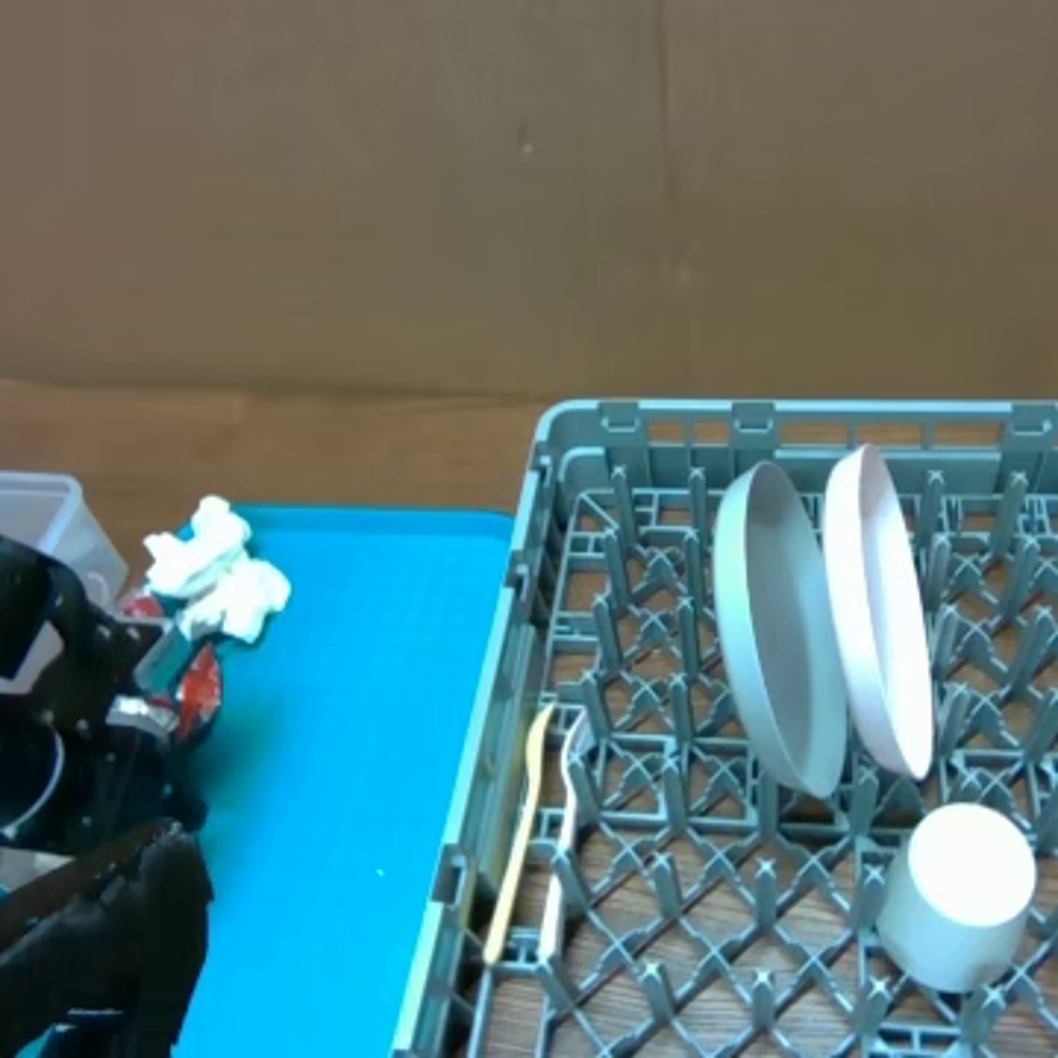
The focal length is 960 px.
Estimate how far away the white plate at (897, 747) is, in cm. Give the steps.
Real size: about 16.3 cm
Edge pixels: (848, 457), (908, 775)
Size in the image = sqrt((908 - 848)^2 + (775 - 457)^2) = 324 px
Depth = focal length * real size / size in the image = 960 * 16.3 / 324 = 48.3 cm
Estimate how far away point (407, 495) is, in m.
0.782
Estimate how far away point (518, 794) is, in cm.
56.4
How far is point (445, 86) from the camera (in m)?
0.628
